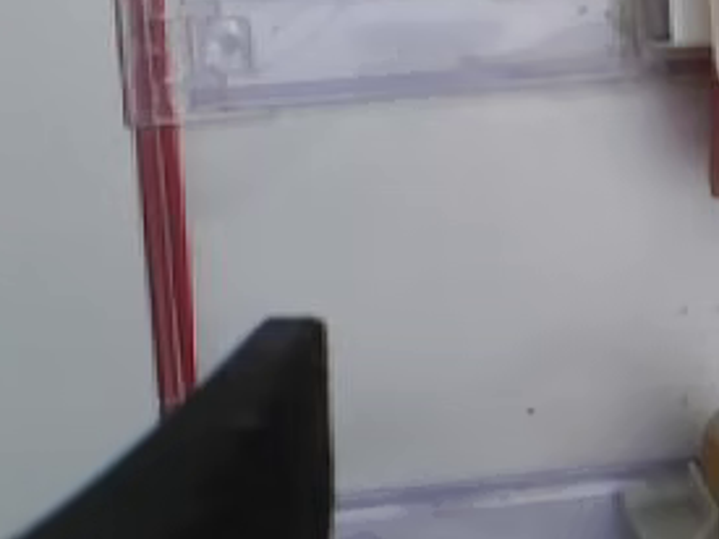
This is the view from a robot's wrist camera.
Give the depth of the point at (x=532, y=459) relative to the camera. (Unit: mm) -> 352 mm.
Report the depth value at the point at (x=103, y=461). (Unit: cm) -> 35.9 cm.
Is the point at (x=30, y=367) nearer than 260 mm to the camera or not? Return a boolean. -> False
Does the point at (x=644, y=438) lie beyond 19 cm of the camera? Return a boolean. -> True
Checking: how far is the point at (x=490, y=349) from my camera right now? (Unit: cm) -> 34.7 cm.
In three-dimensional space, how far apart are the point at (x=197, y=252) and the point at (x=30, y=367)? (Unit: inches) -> 2.1 in.
